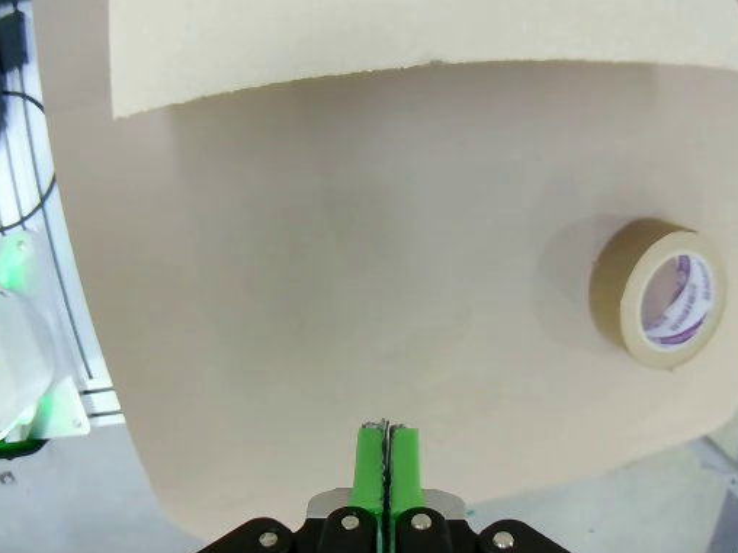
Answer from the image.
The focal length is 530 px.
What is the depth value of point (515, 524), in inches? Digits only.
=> 3.9
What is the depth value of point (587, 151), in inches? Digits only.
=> 14.5
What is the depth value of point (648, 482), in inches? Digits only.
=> 63.0
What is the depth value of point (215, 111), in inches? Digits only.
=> 13.1
